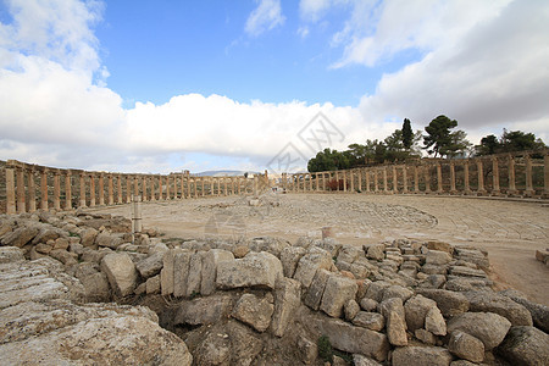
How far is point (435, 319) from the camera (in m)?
2.81
